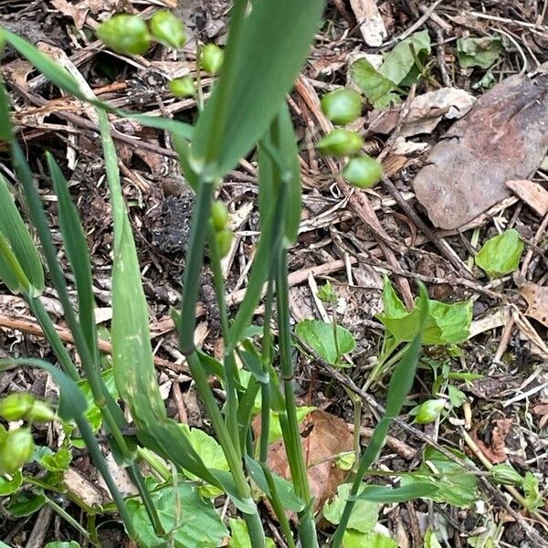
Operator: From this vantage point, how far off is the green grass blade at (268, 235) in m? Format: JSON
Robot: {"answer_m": 0.221}
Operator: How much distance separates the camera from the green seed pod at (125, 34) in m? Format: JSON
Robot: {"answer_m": 0.218}
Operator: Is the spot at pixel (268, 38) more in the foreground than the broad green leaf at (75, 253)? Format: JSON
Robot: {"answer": true}
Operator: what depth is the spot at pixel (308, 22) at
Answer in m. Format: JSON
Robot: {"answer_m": 0.187}
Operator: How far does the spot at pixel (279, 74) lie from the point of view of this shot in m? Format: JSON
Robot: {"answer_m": 0.192}
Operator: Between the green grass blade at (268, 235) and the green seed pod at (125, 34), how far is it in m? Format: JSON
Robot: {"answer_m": 0.044}
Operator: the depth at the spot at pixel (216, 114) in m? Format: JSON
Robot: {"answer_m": 0.190}
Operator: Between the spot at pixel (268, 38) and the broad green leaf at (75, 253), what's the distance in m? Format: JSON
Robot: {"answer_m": 0.073}
